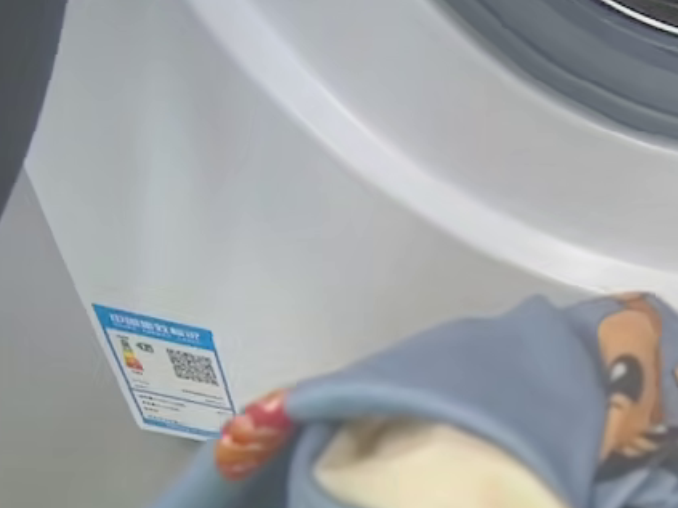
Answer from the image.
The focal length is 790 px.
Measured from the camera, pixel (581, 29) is 29.2 cm away.
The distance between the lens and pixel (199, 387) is 48.9 cm.
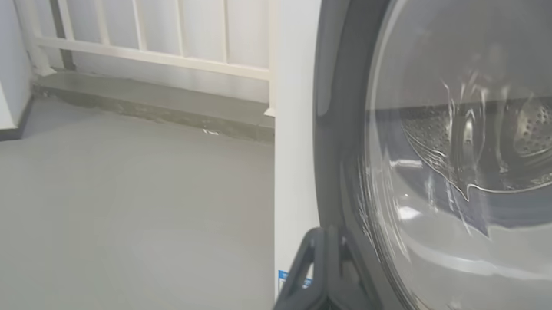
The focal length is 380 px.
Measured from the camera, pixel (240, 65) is 136.4 cm away.
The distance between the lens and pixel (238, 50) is 134.1 cm.
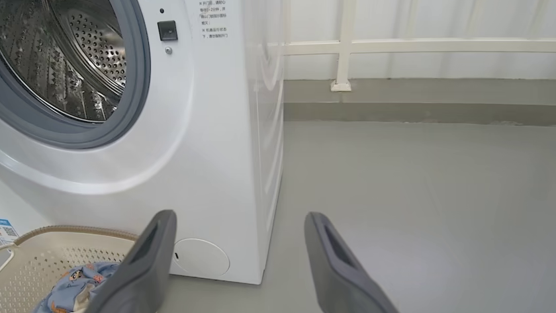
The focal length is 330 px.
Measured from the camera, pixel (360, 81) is 128.1 cm away.
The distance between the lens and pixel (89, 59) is 60.6 cm.
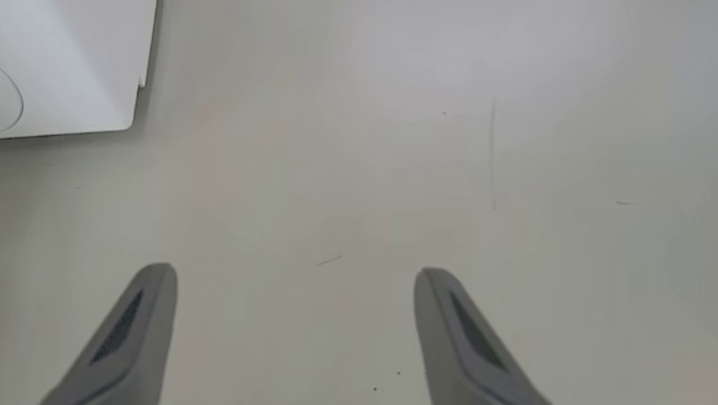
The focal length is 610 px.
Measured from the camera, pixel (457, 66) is 39.9 cm away.
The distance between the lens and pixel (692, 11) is 41.4 cm.
